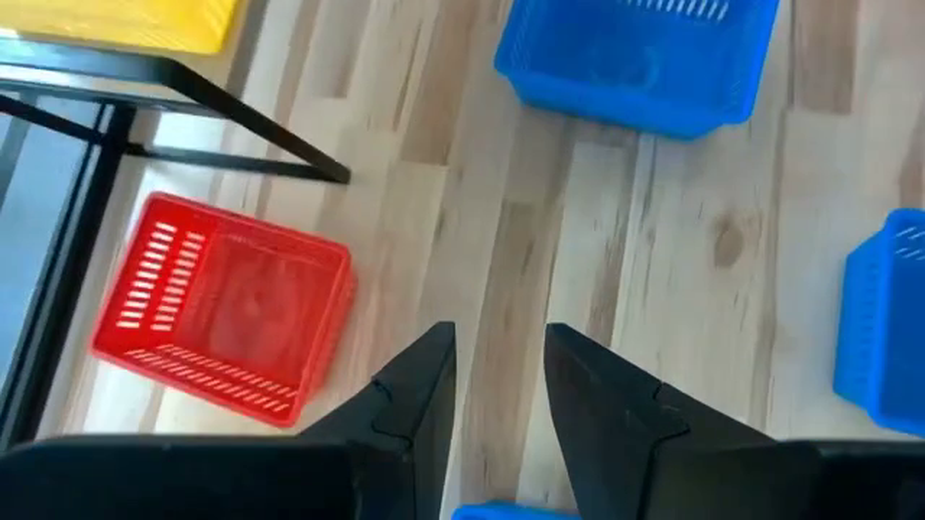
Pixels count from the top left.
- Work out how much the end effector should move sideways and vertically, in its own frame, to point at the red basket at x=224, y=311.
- left: 19.1 centimetres / down: 9.7 centimetres
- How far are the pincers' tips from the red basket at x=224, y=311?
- ~30.6 centimetres
